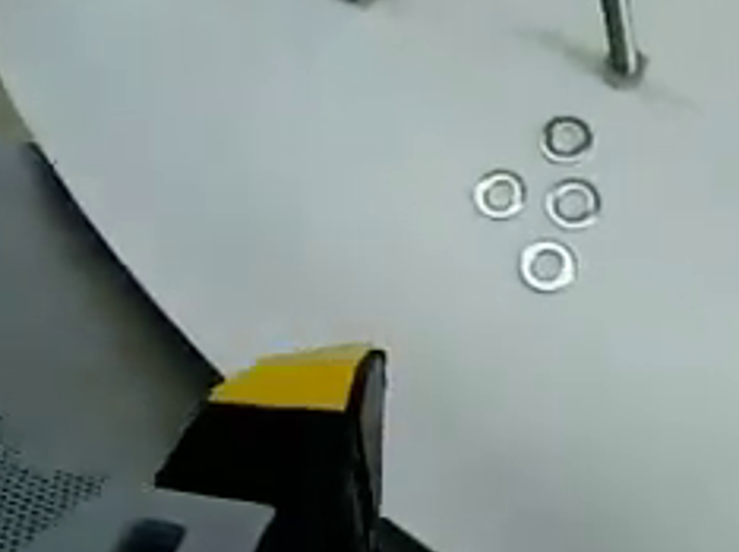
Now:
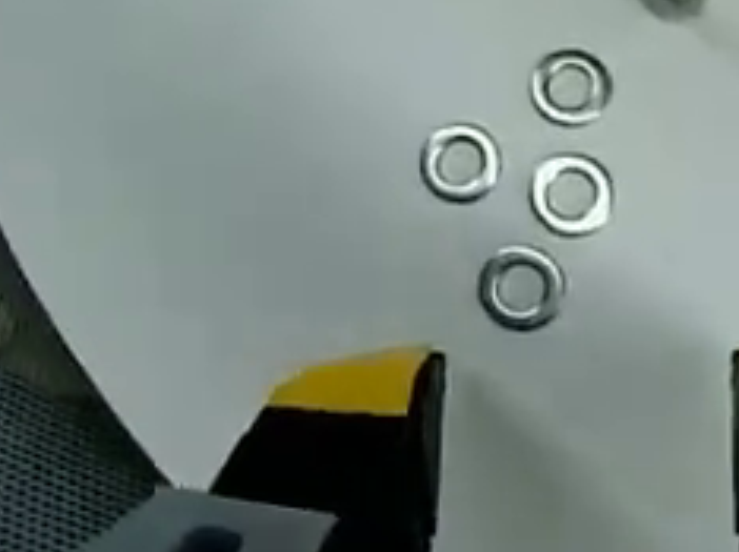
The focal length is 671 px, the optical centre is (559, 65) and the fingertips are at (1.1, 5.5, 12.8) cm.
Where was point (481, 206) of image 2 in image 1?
[514, 221]
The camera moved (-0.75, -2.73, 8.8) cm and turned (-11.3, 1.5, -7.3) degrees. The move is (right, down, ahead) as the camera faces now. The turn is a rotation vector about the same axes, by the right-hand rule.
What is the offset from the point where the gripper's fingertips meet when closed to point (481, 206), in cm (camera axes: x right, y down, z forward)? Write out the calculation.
In image 1: (514, 221)
Lens distortion: small
With the camera's turn undone = (514, 221) rotated by (11.3, -1.5, 7.3) degrees = (487, 79)
Parallax in y = 79 − 206 = -127 px
Pixels from centre = 79 − 65 = 14 px
Depth = (focal length × move down − pixels from centre × move ahead) ÷ parallax = (671 × (-2.73) − 14 × 8.8) ÷ (-127) = (-1831.83 − 123.2) ÷ (-127) = -1955.03 ÷ (-127) = 15.4 cm
Right of the camera = (x − centre x) × depth ÷ focal length = (481 − 559) × 15.4 ÷ 671 = -1.8 cm
Down from the camera = (y − centre y) × depth ÷ focal length = (206 − 65) × 15.4 ÷ 671 = 3.2 cm
Offset = (right, down, depth) − fingertips = (-1.8, 3.2, 15.4) − (1.1, 5.5, 12.8) = (-2.9, -2.3, 2.6) cm
If I closed now, would that point be between the fingertips? no
